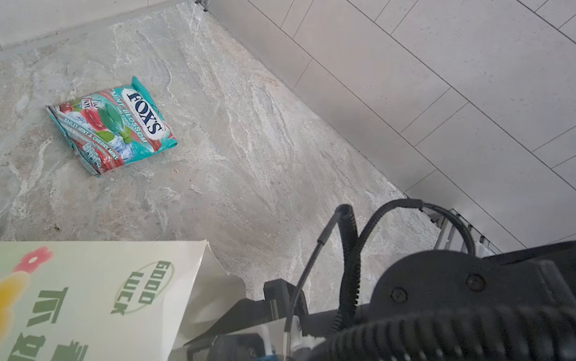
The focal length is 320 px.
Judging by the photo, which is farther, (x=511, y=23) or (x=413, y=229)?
(x=413, y=229)

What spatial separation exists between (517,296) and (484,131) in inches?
23.06

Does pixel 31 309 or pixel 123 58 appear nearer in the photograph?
pixel 31 309

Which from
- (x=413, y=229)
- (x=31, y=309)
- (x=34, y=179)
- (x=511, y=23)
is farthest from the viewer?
(x=413, y=229)

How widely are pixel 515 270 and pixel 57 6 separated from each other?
2.169 feet

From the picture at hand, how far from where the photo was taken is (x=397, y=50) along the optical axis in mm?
639

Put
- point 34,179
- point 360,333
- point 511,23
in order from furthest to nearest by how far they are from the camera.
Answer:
point 511,23, point 34,179, point 360,333

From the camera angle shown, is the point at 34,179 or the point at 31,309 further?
the point at 34,179

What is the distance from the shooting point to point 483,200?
0.705m

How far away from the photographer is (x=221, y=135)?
1.762ft

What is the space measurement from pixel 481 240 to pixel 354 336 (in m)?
0.734

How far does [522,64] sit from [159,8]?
26.07 inches

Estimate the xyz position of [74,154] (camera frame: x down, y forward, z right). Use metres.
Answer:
(-0.034, 0.391, -0.301)

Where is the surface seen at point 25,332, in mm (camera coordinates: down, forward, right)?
(79, 149, -145)

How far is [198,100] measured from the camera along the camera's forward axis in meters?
0.551

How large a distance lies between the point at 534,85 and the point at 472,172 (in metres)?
0.168

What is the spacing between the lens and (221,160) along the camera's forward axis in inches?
20.10

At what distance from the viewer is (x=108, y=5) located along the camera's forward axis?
21.95 inches

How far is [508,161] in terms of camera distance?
651 mm

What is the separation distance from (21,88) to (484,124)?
77.2 centimetres

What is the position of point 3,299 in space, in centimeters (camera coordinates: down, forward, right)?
(7.0, 16.4, -17.7)

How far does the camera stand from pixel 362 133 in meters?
0.750

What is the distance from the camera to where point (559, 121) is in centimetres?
59.1
